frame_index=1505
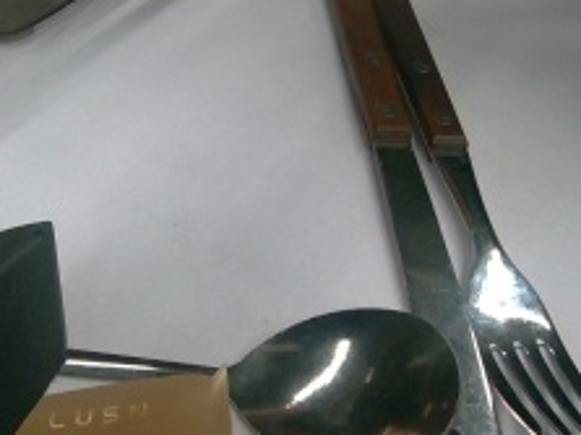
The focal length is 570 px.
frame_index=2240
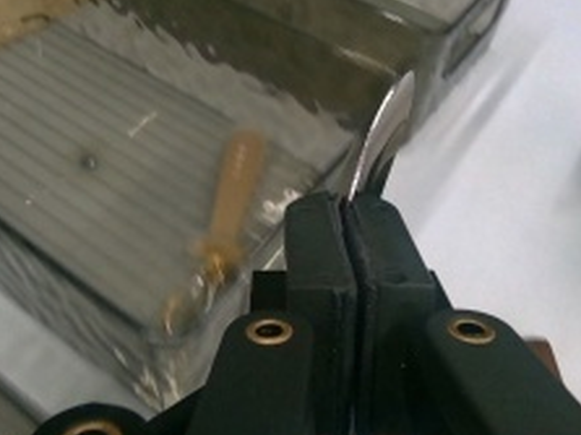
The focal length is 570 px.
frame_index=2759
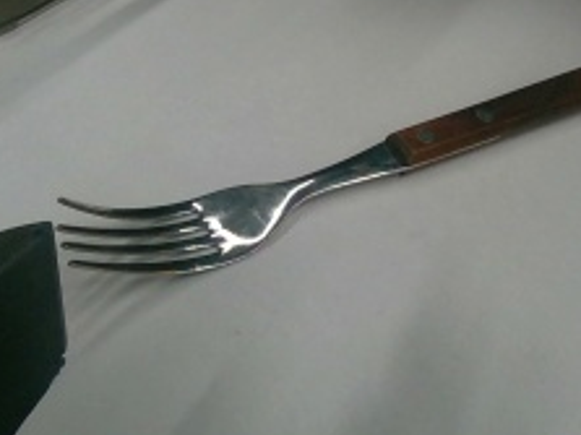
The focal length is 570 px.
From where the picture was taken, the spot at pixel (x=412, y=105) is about 208 millimetres away.
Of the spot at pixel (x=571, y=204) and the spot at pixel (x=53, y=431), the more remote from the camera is the spot at pixel (x=571, y=204).
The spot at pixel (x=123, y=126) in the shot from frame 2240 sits 310 millimetres from the camera.
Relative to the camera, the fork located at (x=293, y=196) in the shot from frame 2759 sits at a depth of 173 millimetres.
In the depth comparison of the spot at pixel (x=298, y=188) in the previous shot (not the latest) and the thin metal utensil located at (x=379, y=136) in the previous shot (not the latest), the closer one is the thin metal utensil located at (x=379, y=136) in the previous shot (not the latest).
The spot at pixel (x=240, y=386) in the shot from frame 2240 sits 62 millimetres from the camera.
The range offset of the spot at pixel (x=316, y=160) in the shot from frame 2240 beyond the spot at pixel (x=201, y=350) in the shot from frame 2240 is 123 millimetres.
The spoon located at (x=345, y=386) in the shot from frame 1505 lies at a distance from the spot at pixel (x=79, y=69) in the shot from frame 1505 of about 145 millimetres.
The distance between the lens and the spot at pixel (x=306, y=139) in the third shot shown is 191 millimetres.
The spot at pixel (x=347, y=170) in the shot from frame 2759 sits 178 millimetres from the camera.
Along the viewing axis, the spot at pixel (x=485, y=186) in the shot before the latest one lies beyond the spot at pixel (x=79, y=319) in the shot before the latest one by 122 millimetres.
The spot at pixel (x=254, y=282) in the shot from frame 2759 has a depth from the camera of 154 millimetres.
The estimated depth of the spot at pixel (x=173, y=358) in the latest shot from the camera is 138 millimetres.
